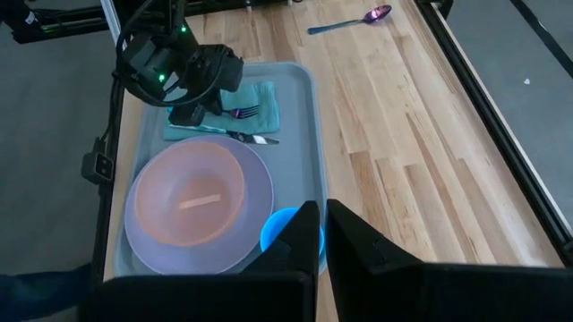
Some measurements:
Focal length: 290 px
the tray at x=300, y=134 depth (from camera)	22.3in
the spot at x=225, y=80 depth (from camera)	18.4in
the spot at x=470, y=122 depth (from camera)	22.1in
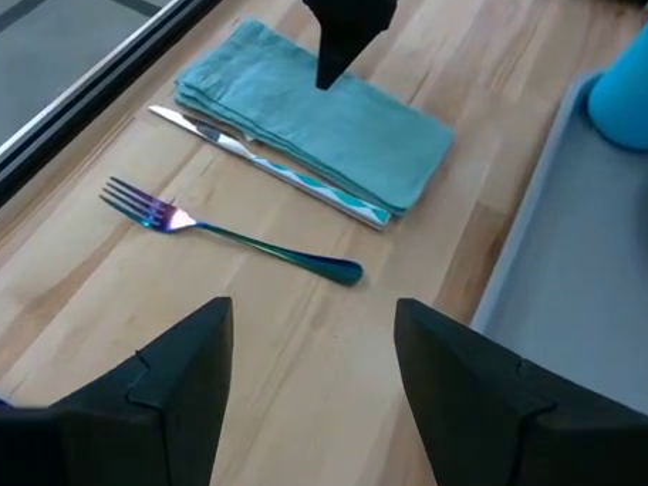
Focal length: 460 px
the knife at x=226, y=142 depth (from camera)	15.5in
the fork at x=330, y=267 depth (from camera)	13.7in
the spot at x=100, y=212 depth (from camera)	13.5in
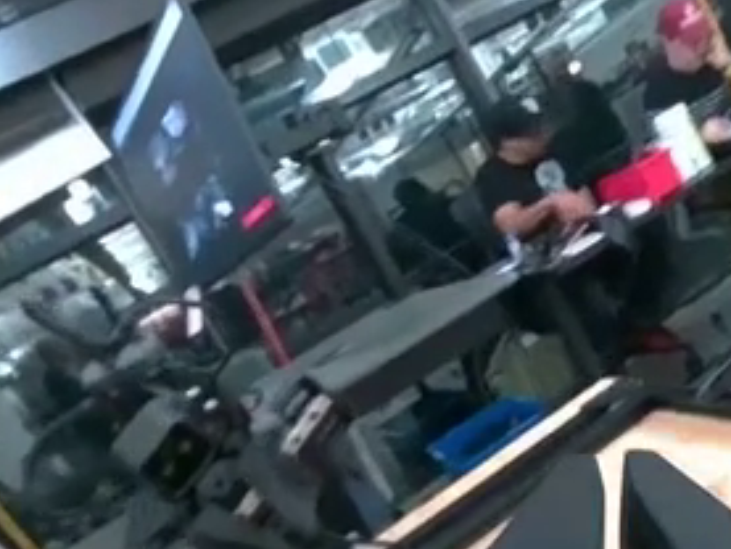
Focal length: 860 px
the table at x=415, y=341 depth (from camera)	45.6in
the spot at x=325, y=180 depth (from camera)	68.0in
the spot at x=682, y=265 depth (from camera)	129.5in
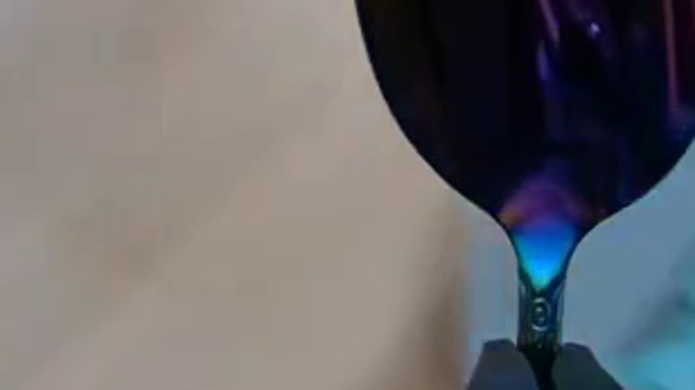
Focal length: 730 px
the spot at x=100, y=143 depth (from camera)	8.1in
the spot at x=432, y=95 depth (from camera)	4.0in
the spoon at x=540, y=14 depth (from camera)	3.7in
